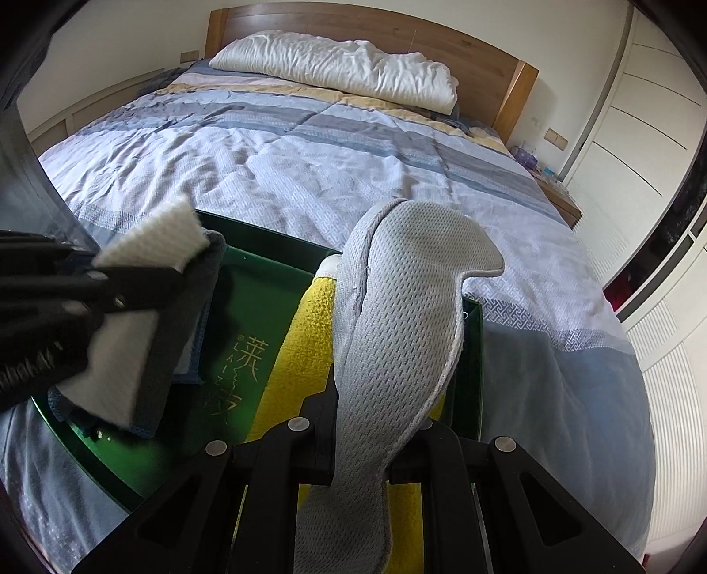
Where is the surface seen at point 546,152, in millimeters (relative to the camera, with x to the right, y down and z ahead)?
(1042, -824, 1058)

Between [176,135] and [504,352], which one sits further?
[176,135]

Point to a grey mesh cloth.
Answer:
[398, 318]

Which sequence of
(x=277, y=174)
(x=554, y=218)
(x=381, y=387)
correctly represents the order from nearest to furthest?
(x=381, y=387)
(x=277, y=174)
(x=554, y=218)

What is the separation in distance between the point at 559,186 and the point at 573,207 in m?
0.145

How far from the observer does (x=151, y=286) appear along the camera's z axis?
7.9 cm

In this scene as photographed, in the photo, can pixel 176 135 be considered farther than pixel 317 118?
No

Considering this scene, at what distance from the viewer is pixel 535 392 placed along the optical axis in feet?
0.589

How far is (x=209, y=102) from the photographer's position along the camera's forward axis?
531 mm

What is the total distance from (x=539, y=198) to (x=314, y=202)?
1.778 ft

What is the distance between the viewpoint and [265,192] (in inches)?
10.42

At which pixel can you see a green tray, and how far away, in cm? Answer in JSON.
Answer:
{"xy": [260, 283], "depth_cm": 19.5}

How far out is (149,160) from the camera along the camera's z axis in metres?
0.274

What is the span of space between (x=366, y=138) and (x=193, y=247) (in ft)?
1.564

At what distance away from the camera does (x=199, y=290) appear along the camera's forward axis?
135 mm

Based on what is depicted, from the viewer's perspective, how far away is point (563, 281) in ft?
0.966

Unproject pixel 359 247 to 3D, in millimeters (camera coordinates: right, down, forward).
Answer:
(1, -20, 98)

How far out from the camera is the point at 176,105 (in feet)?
1.639
